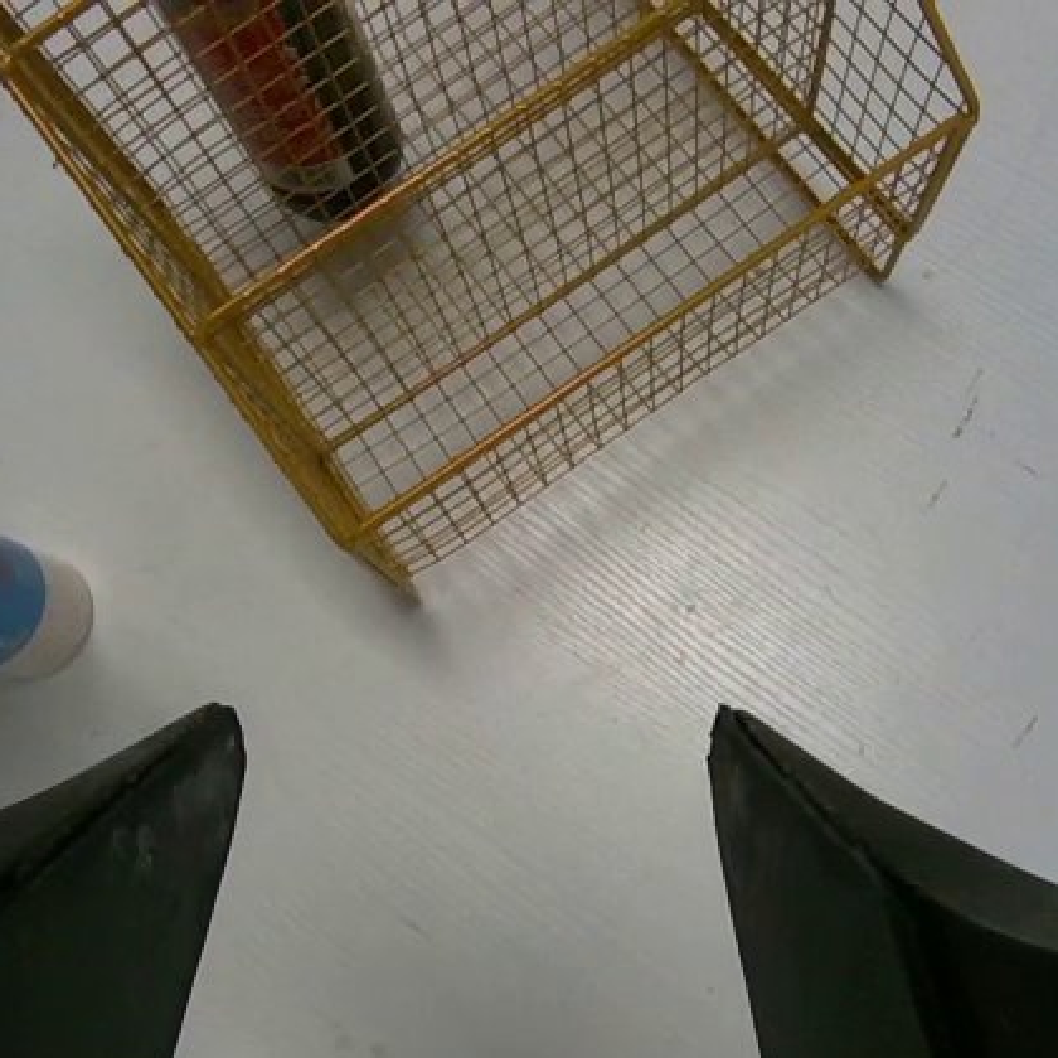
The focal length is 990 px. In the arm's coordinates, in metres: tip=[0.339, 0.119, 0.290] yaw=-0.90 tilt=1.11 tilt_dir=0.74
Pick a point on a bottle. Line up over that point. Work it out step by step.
Bottle: pixel (283, 64)
Where the gripper would land: (583, 799)
Error right in the image ≈ -0.094 m
Error up in the image ≈ 0.245 m
Image right, in the arm's axes = (cos(yaw), sin(yaw)) = (cos(-0.90), sin(-0.90)) = (0.622, -0.783)
Image up, in the arm's axes = (-sin(yaw), cos(yaw)) = (0.783, 0.622)
Move = error right × image right + error up × image up = -0.094 × (0.622, -0.783) + 0.245 × (0.783, 0.622) = (0.133, 0.226) m
New position = tip + move = (0.339, 0.119) + (0.133, 0.226) = (0.472, 0.345) m
Distance to move = √(0.133² + 0.226²) = 0.262 m
Lined up to begin with (within 0.02 m)? 0.262 ≥ 0.02, so no
